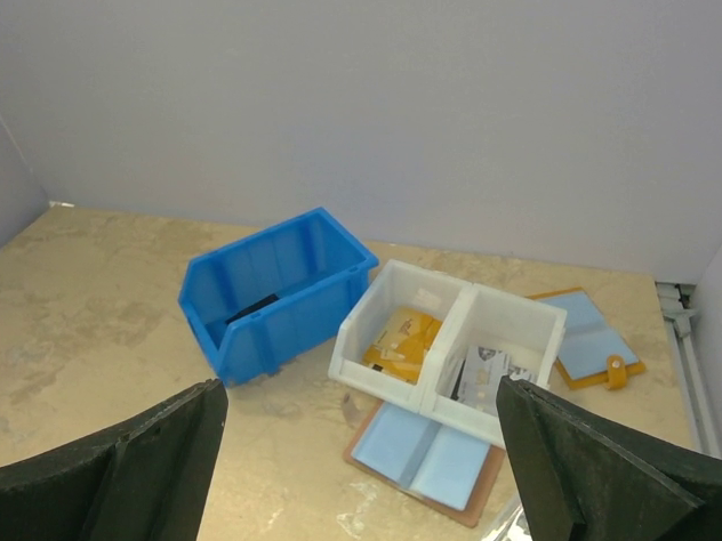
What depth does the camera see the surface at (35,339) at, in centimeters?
about 72.6cm

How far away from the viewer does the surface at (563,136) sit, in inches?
about 25.6in

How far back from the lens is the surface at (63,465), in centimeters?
about 7.8cm

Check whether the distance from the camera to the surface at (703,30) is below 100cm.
yes

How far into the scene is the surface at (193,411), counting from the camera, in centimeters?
about 11.8cm

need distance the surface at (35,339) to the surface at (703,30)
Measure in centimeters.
about 94.5cm

